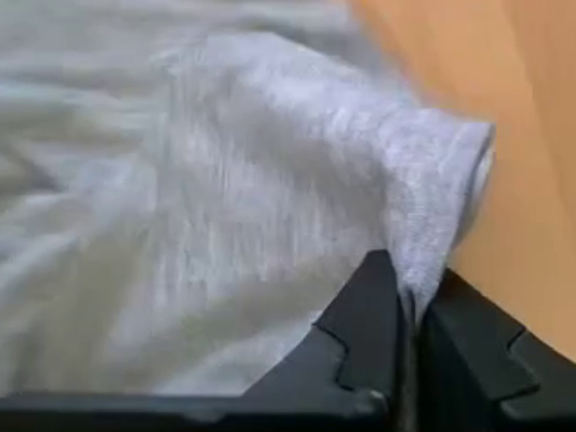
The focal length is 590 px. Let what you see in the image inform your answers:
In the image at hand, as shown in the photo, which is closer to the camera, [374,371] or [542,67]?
[374,371]

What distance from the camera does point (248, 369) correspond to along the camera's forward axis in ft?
0.579

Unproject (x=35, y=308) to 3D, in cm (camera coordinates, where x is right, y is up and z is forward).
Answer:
(-7.8, -2.8, 18.8)

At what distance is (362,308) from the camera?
81mm

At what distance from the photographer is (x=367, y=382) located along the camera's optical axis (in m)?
0.062

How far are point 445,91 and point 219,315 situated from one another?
0.095 m

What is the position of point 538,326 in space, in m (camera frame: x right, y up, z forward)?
(0.076, -0.033, 0.174)

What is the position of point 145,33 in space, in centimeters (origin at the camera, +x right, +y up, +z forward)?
(-4.4, 5.7, 18.3)

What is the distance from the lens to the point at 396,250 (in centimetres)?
10.0

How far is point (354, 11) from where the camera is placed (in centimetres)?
17.2

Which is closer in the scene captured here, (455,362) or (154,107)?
(455,362)

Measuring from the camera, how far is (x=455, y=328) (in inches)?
2.89

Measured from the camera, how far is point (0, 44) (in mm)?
188

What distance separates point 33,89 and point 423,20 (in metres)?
0.123

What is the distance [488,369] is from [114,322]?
0.144m

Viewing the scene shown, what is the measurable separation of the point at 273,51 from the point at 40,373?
4.82 inches

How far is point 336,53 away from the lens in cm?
17.1

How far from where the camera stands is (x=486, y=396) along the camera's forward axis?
5.9 cm

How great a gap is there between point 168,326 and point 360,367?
125mm

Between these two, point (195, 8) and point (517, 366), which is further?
point (195, 8)
